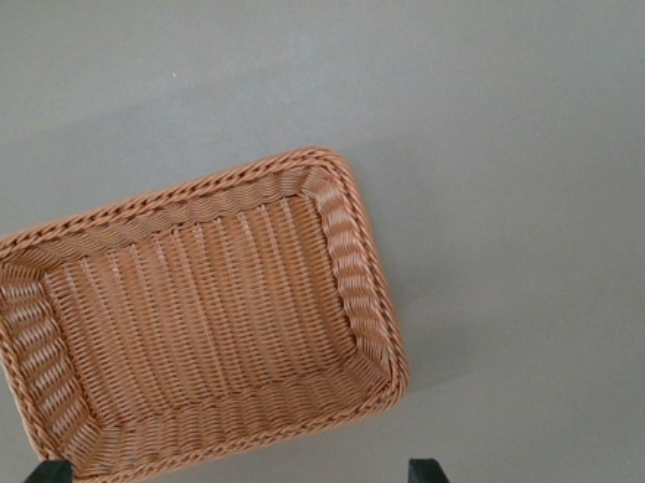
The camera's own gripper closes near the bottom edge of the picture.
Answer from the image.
Tell me the gap between the fingertips and the brown basket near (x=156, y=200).
0.353 m
